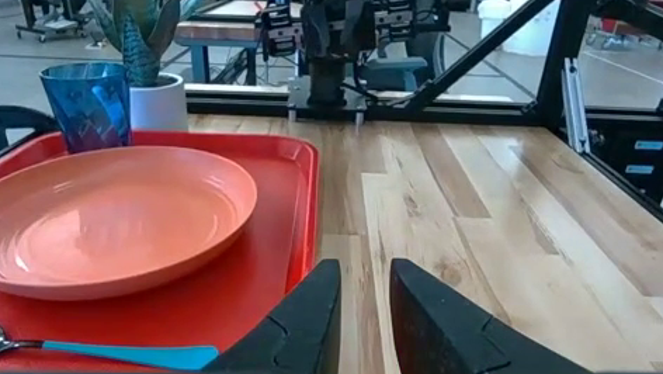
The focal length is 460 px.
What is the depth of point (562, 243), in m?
0.438
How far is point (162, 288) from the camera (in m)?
0.354
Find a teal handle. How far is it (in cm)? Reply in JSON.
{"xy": [180, 359], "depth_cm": 28.9}
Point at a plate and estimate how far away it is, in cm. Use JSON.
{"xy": [96, 225], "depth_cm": 42.8}
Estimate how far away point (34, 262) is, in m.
0.371
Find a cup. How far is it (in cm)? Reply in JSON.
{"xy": [87, 87], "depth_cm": 47.3}
